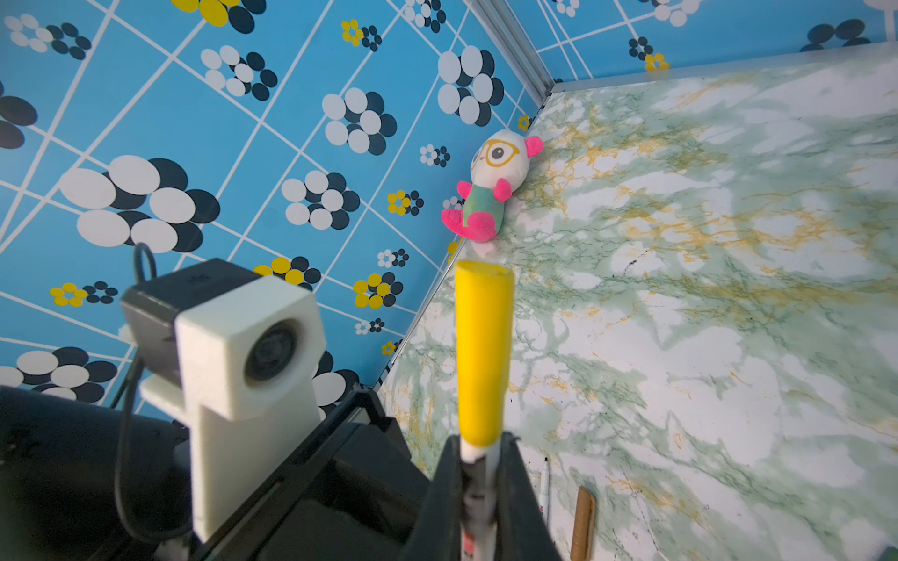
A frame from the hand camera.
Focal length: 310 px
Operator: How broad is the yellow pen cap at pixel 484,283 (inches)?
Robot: 0.4 inches
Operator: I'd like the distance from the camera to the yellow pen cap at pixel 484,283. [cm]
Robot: 5.9 centimeters
